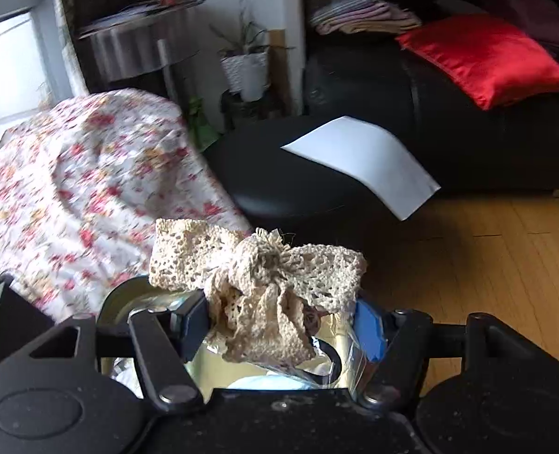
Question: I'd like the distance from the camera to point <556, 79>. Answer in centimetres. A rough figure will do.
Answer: Roughly 62 centimetres.

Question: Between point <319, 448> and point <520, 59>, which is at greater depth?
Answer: Point <520, 59> lies farther out.

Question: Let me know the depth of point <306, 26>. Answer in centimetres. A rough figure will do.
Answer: Point <306, 26> sits about 97 centimetres away.

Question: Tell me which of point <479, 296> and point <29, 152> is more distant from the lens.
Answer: The farther one is point <479, 296>.

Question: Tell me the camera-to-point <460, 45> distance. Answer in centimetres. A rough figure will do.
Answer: 72 centimetres.

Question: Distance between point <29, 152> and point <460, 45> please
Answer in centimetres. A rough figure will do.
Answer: Close to 100 centimetres.

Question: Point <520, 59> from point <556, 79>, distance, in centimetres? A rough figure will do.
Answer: I'd say 12 centimetres.

